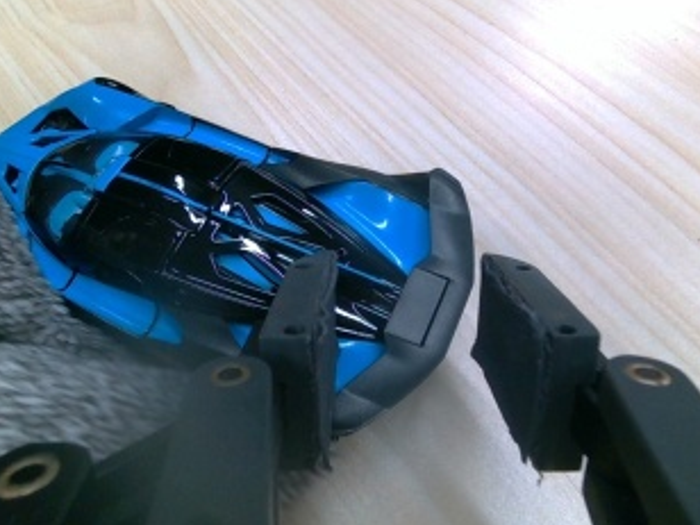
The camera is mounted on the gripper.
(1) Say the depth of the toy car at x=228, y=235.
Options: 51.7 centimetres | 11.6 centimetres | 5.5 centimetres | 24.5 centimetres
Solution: 11.6 centimetres
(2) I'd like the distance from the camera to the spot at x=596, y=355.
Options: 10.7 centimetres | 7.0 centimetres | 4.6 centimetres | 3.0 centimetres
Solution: 7.0 centimetres
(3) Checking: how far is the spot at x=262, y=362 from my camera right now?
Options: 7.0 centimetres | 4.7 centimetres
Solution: 7.0 centimetres
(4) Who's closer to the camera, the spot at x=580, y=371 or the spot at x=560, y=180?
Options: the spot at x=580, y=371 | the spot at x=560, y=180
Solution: the spot at x=580, y=371
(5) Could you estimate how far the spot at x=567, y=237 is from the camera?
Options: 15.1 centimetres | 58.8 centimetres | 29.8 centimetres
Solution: 15.1 centimetres
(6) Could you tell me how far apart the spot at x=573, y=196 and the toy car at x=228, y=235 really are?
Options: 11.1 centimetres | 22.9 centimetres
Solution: 11.1 centimetres
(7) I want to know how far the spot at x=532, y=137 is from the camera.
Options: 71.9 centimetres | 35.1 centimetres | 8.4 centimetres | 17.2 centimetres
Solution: 17.2 centimetres
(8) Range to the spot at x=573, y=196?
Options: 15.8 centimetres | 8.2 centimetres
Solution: 15.8 centimetres
